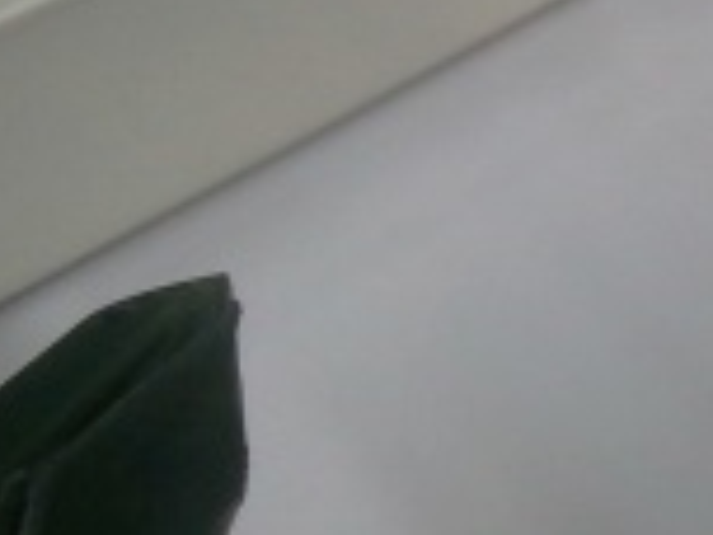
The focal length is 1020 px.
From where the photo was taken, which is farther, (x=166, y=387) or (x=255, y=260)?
(x=255, y=260)

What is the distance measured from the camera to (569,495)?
26.5cm

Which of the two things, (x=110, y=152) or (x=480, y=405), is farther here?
(x=110, y=152)

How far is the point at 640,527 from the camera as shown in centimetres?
25.6

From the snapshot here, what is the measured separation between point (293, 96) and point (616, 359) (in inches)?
5.29

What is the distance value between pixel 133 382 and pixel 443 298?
0.238m

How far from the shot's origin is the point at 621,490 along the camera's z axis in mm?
263

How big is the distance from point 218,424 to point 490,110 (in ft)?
0.926

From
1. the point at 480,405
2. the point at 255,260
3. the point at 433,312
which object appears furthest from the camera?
the point at 255,260

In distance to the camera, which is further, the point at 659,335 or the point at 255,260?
the point at 255,260

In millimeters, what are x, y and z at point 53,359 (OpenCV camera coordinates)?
(-22, 7, 82)

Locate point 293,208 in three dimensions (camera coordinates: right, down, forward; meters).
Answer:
(-0.019, -0.019, 0.346)

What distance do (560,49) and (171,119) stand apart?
14.1 centimetres

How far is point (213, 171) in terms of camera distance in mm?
343

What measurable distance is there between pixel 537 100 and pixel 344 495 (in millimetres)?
155

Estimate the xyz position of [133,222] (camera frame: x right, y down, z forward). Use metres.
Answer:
(-0.067, -0.014, 0.341)

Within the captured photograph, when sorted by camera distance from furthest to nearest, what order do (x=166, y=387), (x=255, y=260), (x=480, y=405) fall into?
(x=255, y=260) > (x=480, y=405) > (x=166, y=387)

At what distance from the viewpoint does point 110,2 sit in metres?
0.283

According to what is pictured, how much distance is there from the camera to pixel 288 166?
0.357m

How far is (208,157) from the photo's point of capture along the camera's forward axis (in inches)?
13.28

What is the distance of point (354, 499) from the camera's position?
279 mm

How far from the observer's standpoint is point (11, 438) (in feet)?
0.231
